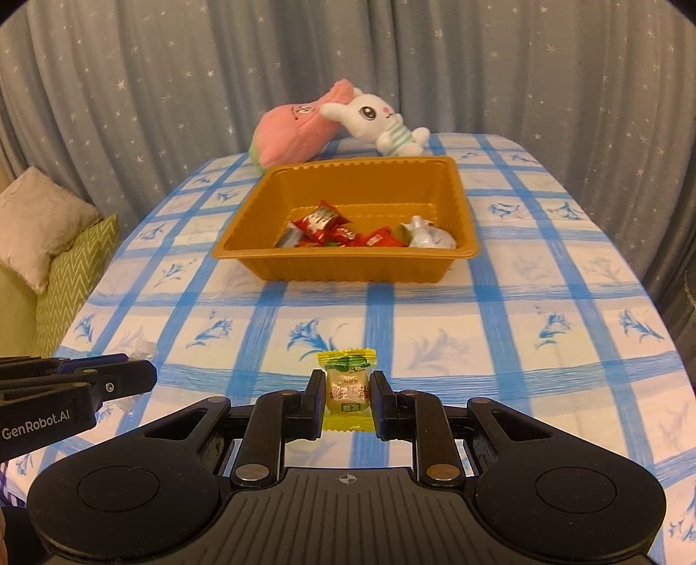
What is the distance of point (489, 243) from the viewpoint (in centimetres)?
37.3

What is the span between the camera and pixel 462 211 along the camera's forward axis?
316mm

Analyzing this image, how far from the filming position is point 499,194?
0.452m

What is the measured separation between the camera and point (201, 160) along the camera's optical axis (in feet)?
2.722

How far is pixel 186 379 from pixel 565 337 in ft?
1.225

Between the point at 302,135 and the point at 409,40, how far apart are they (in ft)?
1.243

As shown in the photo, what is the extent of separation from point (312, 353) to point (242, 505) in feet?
0.815

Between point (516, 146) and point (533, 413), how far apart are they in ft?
2.077

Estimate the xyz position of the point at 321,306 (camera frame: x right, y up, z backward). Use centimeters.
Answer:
(-2.8, -0.6, -33.5)

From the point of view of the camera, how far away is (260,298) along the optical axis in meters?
0.356

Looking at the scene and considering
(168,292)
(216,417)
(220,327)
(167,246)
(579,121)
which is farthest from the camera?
(579,121)

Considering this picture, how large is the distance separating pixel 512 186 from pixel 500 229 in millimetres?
143

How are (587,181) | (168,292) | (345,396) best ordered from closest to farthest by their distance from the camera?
(345,396) < (168,292) < (587,181)

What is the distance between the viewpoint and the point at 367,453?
0.222m

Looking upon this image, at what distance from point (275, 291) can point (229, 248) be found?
0.234 feet

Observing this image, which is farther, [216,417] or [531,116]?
[531,116]

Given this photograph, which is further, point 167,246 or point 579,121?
point 579,121

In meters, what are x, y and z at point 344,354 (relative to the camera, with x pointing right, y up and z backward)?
(-0.002, -0.025, -0.150)

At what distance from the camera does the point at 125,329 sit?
13.65 inches

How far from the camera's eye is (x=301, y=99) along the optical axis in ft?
2.441

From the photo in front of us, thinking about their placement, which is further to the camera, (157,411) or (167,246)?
(167,246)

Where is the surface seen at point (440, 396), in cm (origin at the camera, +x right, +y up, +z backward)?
(7.4, -7.7, -24.7)

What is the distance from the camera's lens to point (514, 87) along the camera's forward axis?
0.614 m
